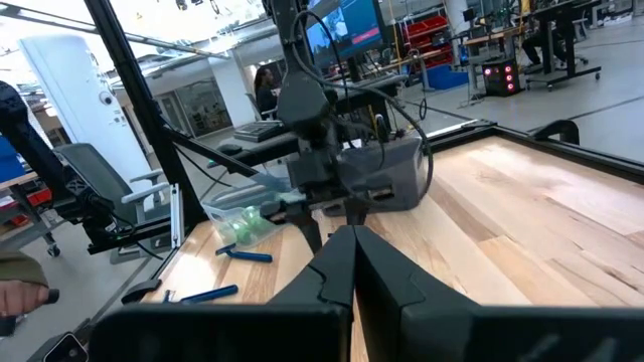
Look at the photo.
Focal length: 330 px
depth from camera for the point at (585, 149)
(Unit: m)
0.506

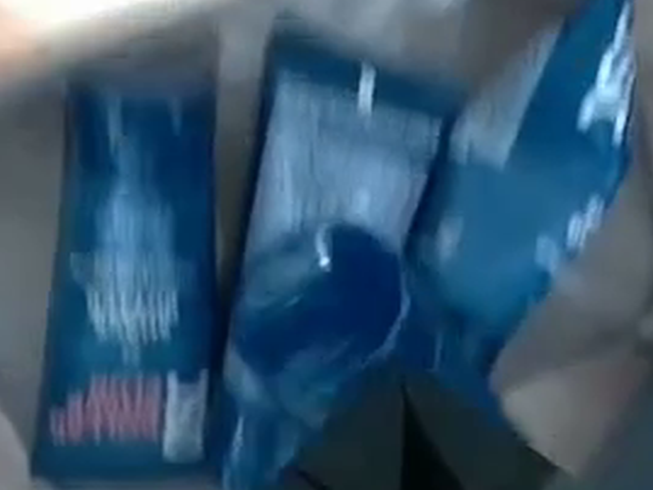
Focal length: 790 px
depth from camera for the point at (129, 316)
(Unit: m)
0.166

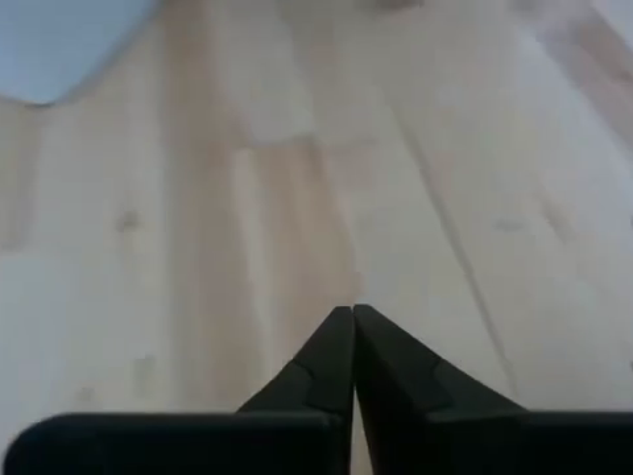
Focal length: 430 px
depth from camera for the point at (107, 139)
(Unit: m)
0.251

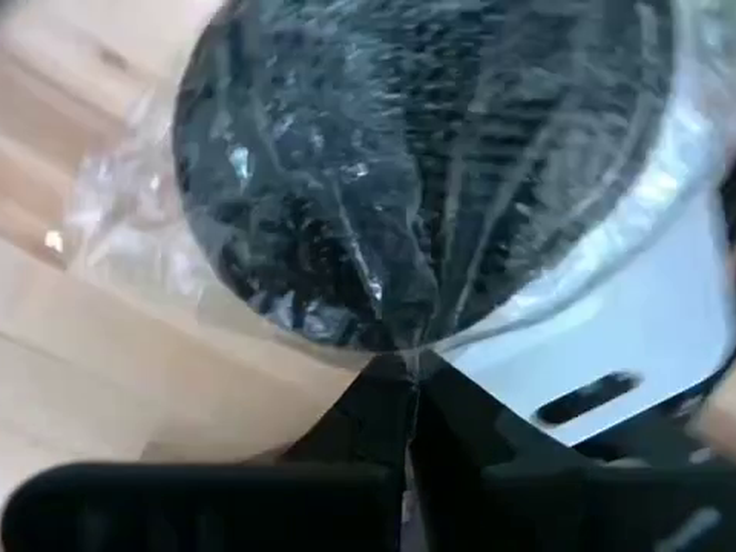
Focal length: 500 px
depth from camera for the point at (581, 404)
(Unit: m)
0.247

